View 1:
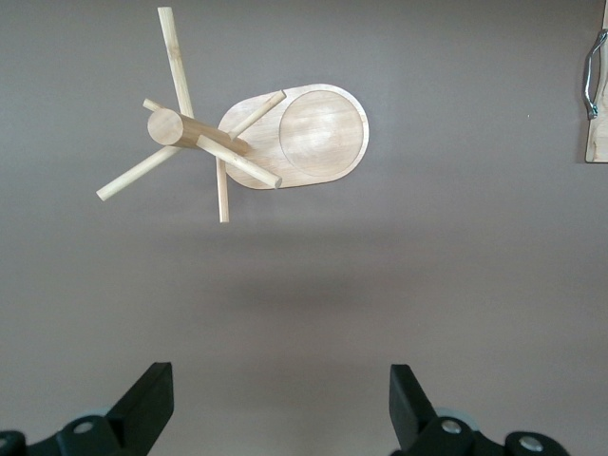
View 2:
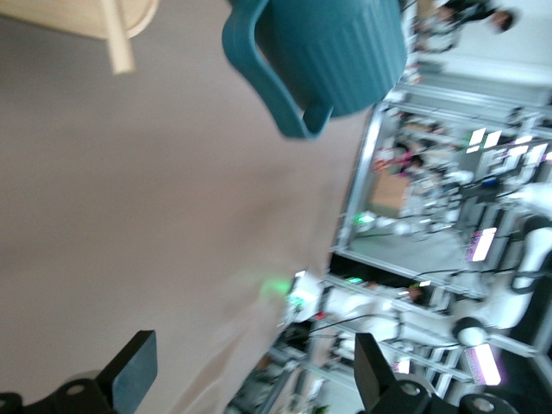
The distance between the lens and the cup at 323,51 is 17.5 cm.
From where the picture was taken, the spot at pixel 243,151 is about 64.4 cm away.
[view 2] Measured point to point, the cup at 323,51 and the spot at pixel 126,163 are 29.3 cm apart.
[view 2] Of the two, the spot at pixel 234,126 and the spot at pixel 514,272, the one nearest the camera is the spot at pixel 234,126.
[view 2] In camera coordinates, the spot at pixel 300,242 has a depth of 127.5 cm.
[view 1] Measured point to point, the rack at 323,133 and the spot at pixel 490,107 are 23.9 cm apart.
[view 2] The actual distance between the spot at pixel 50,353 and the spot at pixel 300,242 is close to 97.1 cm.
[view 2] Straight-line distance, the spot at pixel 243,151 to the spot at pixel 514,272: 99.1 cm.
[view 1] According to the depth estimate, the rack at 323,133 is 51.9 cm from the camera.
